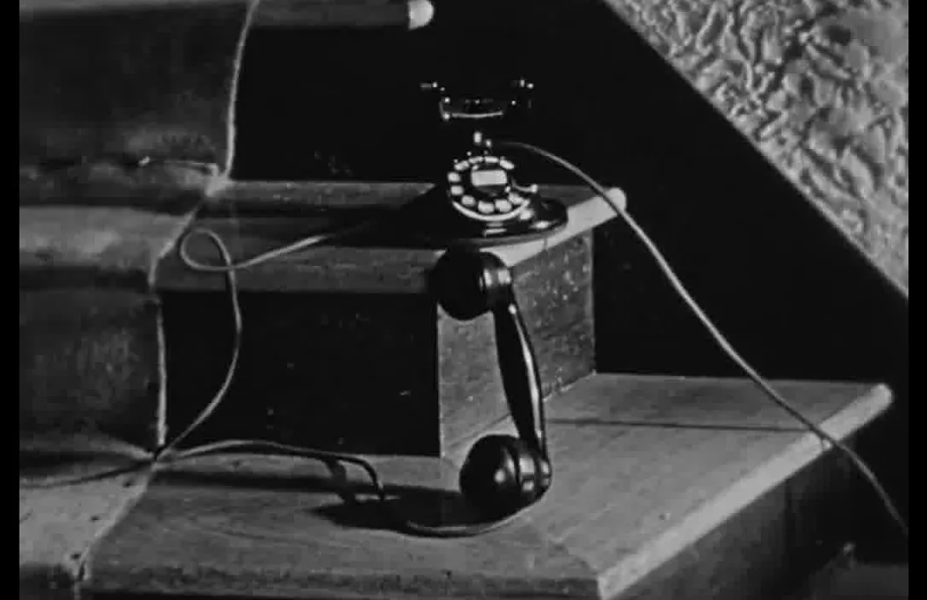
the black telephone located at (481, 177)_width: 0.13 metres
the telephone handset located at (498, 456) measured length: 0.21 metres
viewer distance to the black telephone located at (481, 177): 2.25 metres
